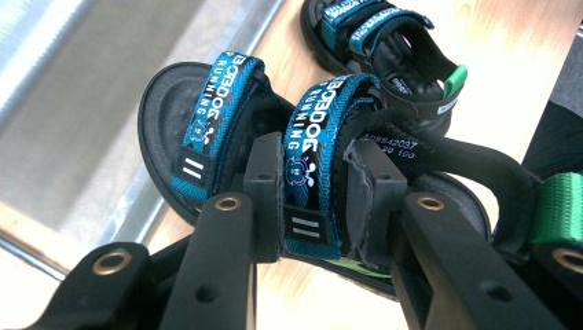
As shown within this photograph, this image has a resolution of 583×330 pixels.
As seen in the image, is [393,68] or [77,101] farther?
[77,101]

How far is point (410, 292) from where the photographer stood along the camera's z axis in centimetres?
7.3

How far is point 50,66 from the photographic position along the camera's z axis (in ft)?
1.038

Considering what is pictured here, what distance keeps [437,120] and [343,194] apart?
21.6 cm

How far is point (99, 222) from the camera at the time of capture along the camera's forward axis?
0.949 ft

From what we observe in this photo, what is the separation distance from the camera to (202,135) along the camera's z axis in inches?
4.84

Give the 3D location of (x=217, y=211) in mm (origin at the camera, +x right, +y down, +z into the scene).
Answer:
(-19, 12, 76)

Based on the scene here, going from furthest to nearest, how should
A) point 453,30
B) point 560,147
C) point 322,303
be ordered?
point 560,147 > point 453,30 > point 322,303

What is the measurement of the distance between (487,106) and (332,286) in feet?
0.803

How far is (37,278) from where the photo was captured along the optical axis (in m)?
0.281

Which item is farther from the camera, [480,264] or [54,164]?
[54,164]

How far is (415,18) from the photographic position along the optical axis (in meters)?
0.237

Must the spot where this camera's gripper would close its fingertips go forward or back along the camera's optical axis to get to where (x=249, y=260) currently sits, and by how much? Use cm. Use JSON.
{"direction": "back", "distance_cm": 4.7}

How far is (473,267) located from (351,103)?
7.3cm

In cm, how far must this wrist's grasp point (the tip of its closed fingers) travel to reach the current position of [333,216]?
2.5

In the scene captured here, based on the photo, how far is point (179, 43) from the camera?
32.2 centimetres

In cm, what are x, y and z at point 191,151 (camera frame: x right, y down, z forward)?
(-4.2, -0.6, 12.7)

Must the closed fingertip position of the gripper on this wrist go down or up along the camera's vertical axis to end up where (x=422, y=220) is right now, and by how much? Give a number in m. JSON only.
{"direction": "down", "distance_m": 0.018}

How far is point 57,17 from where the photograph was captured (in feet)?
1.069

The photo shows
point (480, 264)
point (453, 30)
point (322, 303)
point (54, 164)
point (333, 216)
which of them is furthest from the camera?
point (453, 30)

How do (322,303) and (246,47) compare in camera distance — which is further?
(246,47)

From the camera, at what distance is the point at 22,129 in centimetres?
30.5

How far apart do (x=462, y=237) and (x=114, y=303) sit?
70 millimetres

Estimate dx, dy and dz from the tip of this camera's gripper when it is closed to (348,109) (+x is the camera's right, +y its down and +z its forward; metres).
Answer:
(0.016, -0.016, 0.003)

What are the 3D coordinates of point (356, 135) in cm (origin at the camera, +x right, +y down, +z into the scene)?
(2.5, -1.1, 11.3)

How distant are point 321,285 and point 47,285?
258mm

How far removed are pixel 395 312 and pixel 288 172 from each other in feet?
0.786
